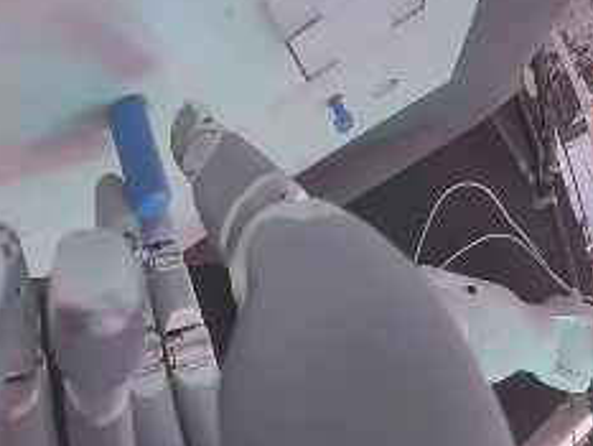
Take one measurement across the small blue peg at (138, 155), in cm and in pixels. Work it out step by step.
Actual size ≈ 4.7 cm
Edges: (125, 99), (155, 220)
Size in pixels = √((155 − 125)² + (220 − 99)²) = 125 px
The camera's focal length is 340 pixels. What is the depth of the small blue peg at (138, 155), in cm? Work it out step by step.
Distance = focal length × actual size / size in pixels = 340 × 4.7 / 125 = 12.8 cm
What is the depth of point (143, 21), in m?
0.11
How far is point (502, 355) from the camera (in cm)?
38.9
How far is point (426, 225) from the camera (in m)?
0.66
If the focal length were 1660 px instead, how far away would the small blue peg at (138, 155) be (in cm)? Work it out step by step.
Distance = focal length × actual size / size in pixels = 1660 × 4.7 / 125 = 62.4 cm
